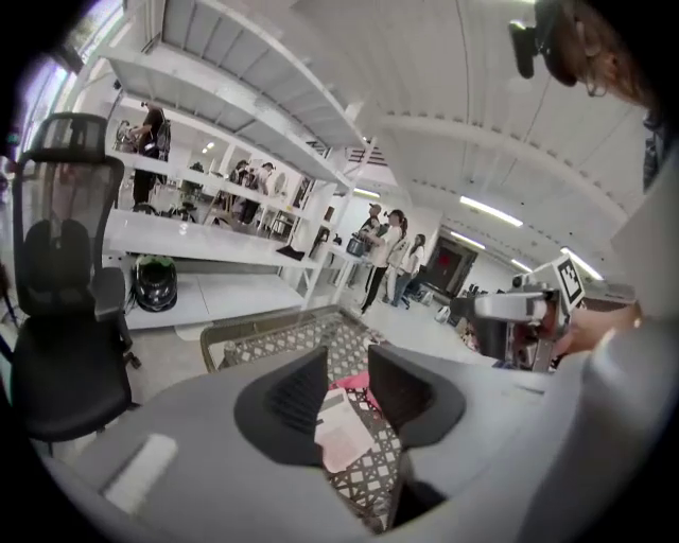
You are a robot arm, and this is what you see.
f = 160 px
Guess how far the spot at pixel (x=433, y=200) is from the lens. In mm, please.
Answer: about 3894 mm
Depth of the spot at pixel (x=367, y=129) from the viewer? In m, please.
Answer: about 2.017 m
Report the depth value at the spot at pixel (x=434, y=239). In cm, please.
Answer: about 447.8 cm
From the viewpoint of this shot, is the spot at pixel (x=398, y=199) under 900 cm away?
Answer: yep
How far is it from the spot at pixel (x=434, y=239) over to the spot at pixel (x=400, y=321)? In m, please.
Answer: about 3.187 m
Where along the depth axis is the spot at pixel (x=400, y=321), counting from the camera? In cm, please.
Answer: about 262.7 cm
